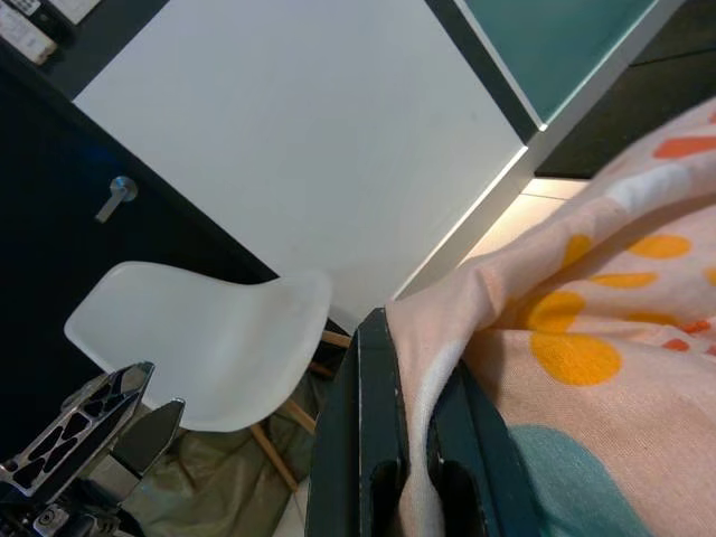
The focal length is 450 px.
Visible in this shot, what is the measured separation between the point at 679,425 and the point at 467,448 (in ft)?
0.119

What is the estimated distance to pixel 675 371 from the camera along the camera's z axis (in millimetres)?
81

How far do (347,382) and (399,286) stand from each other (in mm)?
1344

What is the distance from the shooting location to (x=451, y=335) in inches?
3.31

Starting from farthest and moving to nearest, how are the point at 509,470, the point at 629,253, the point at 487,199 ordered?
the point at 487,199 → the point at 629,253 → the point at 509,470

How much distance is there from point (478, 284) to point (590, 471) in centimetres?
3.9

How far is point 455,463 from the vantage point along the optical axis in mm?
66

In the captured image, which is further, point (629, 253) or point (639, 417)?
point (629, 253)

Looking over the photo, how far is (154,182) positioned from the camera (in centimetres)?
109.6

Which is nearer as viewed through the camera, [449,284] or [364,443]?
[364,443]

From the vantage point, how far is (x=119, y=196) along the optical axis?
1120 mm

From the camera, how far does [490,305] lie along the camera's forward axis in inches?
3.76

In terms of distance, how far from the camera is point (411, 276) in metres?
1.424

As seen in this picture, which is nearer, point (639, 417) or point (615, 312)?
point (639, 417)

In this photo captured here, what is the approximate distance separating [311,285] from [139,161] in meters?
0.502

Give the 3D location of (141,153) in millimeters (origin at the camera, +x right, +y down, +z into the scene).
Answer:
(-498, -255, 1064)

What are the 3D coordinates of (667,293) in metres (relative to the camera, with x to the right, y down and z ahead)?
(0.079, 0.008, 0.113)

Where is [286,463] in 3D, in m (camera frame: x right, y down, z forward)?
(-0.177, 0.535, 1.203)

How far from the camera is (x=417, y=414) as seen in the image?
0.074 meters

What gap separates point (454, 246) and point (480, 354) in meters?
1.406

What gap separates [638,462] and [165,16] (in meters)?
1.213

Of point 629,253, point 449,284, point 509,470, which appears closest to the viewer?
point 509,470

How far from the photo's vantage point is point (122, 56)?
100.6 cm
